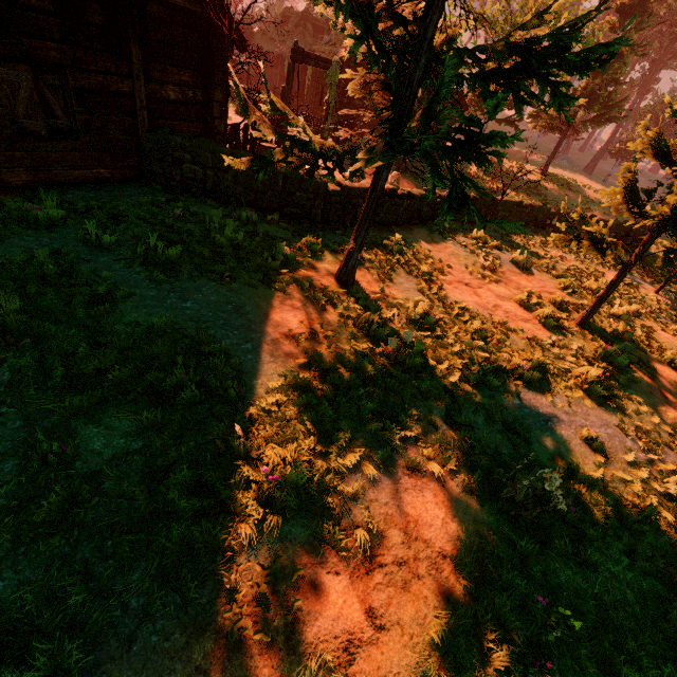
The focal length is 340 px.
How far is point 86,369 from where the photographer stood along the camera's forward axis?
12.6 feet

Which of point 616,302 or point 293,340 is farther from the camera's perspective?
point 616,302

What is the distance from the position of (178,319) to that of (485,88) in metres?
5.31

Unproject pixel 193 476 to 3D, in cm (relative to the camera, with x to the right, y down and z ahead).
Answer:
(-149, 141, 346)

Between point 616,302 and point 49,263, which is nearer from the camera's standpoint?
point 49,263

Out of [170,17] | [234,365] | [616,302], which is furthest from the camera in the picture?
[616,302]

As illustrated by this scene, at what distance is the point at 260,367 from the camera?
480 cm

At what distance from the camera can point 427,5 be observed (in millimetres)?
4176

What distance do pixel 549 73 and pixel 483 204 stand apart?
10408mm

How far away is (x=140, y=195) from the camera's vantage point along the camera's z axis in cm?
804

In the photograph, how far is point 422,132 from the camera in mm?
4195

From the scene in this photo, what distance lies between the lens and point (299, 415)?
4.40 metres

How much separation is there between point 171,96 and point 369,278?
6.57m

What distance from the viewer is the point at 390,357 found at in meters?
5.51

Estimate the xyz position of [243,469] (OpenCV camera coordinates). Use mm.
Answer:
(-994, 1372, 3555)

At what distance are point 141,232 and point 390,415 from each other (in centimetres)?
581

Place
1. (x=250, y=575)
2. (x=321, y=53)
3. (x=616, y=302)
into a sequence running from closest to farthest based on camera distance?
1. (x=250, y=575)
2. (x=616, y=302)
3. (x=321, y=53)

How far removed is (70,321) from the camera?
4512 mm

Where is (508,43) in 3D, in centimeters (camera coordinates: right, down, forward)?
(218, -378, 434)

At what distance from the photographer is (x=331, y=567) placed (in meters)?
3.25

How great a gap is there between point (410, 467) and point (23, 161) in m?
9.23

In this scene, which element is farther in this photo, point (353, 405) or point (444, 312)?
point (444, 312)

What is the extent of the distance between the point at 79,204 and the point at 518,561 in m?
9.56
